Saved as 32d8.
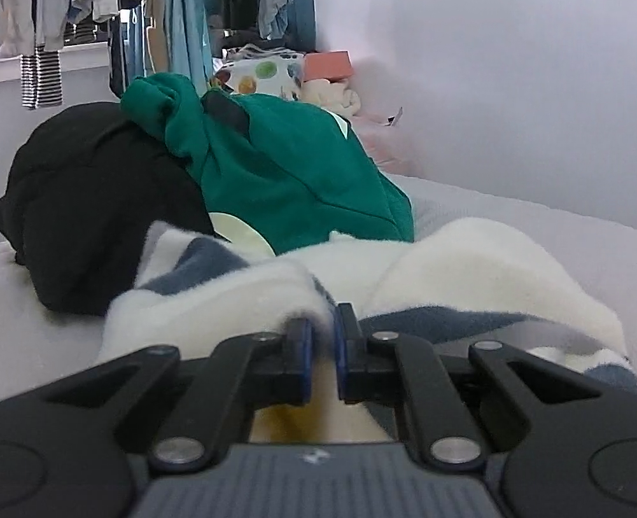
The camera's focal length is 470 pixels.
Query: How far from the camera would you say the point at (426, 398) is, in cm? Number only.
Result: 7.3
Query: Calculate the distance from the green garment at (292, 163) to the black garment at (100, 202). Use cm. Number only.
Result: 23.1
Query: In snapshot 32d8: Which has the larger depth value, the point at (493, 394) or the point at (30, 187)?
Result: point at (30, 187)
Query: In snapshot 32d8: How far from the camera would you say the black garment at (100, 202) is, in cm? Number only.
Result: 48.6
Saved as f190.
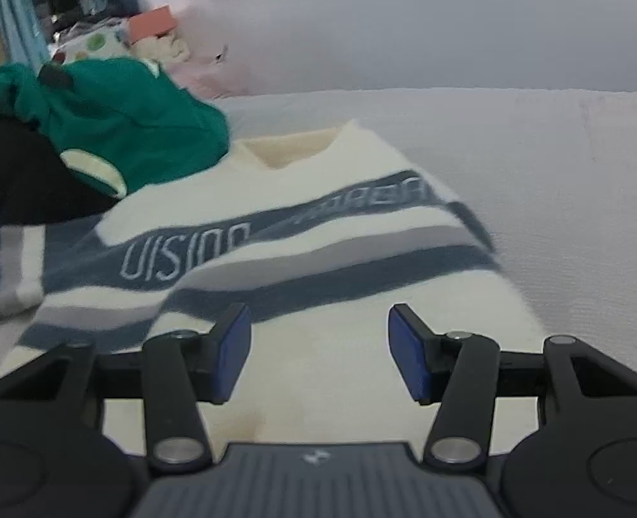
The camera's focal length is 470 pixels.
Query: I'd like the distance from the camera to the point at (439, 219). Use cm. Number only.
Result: 34.2
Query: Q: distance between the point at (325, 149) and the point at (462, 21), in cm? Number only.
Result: 127.6
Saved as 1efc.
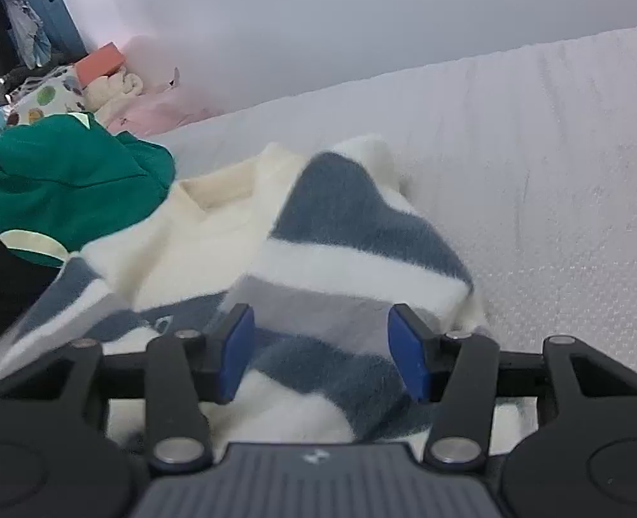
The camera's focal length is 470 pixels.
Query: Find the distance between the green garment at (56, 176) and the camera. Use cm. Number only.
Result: 57.3
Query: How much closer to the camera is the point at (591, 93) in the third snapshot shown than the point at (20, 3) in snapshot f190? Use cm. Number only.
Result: 76.9
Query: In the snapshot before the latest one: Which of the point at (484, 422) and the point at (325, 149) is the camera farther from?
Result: point at (325, 149)
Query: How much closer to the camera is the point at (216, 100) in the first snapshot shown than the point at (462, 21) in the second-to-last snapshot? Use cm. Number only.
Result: 94.0
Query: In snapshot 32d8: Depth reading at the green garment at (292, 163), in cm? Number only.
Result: 55.0
